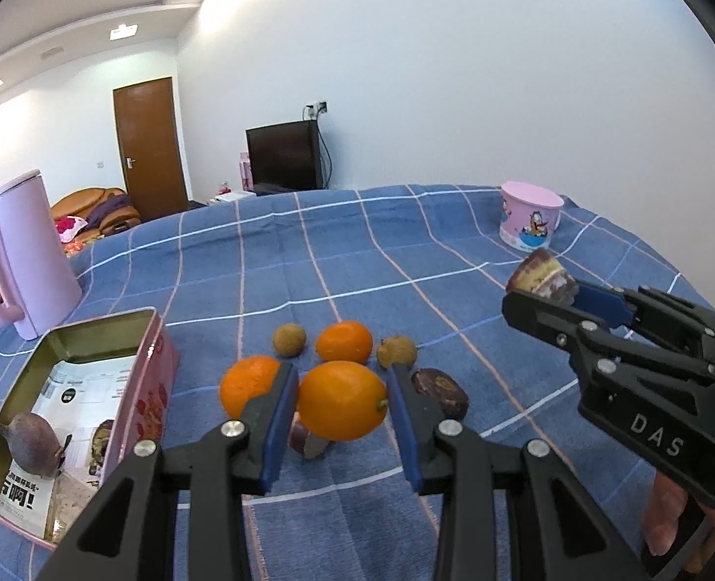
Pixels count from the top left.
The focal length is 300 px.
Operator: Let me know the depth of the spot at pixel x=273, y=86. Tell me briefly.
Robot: About 1.678 metres.
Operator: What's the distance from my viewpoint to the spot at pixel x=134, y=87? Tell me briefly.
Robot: Depth: 2.419 metres.
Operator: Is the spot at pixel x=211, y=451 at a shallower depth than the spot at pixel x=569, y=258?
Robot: yes
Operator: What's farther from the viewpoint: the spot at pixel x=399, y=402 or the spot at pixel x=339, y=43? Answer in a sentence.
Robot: The spot at pixel x=339, y=43 sits farther back.
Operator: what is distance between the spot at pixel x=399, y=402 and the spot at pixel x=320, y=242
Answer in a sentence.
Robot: That's roughly 0.325 metres.
